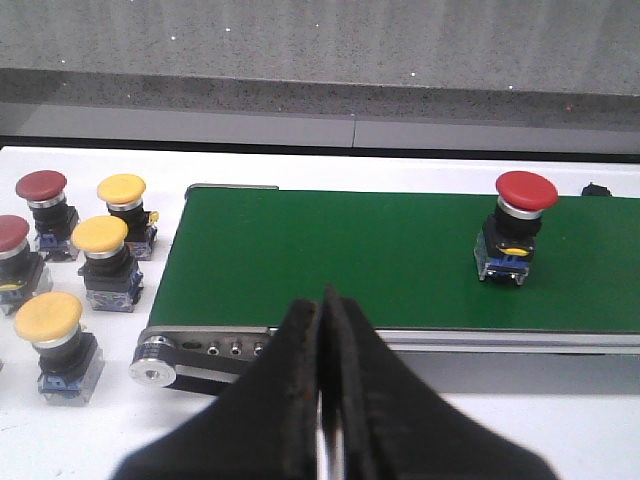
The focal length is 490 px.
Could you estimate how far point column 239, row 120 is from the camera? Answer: Roughly 57.7 centimetres from the viewpoint.
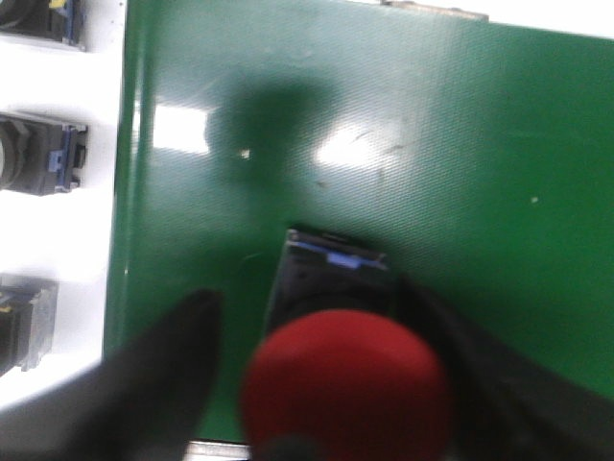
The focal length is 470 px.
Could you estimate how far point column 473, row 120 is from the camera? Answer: Roughly 15.0 centimetres from the viewpoint.
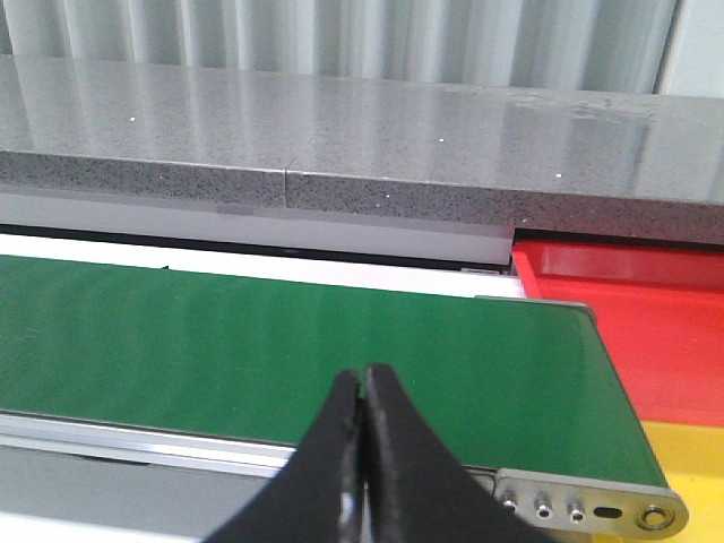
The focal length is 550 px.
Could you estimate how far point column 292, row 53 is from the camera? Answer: Roughly 98.9 centimetres from the viewpoint.
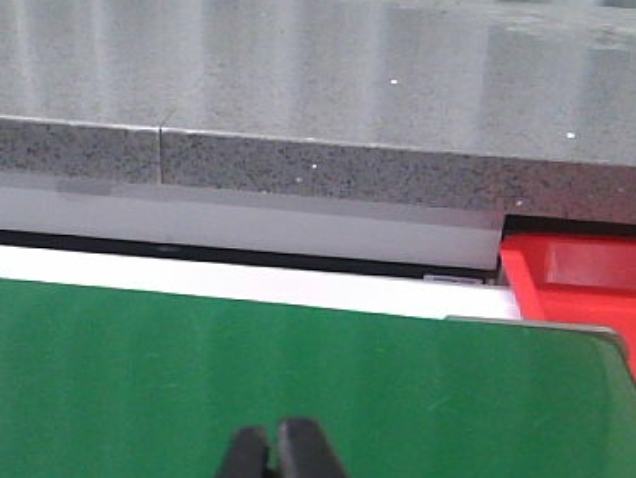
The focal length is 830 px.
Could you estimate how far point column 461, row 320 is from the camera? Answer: Roughly 37.1 centimetres from the viewpoint.
